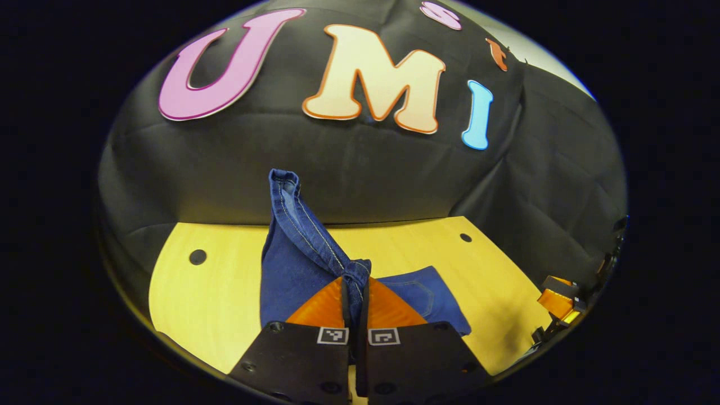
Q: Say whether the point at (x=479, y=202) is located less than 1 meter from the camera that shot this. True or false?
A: true
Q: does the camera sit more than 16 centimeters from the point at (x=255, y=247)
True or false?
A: true
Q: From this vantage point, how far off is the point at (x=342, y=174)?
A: I'd say 40.3 centimeters.
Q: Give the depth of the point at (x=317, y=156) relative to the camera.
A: Around 35.1 centimeters.
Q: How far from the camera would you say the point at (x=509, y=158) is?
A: It's roughly 56.3 centimeters from the lens.
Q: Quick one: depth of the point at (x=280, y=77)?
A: Roughly 21.7 centimeters from the viewpoint.
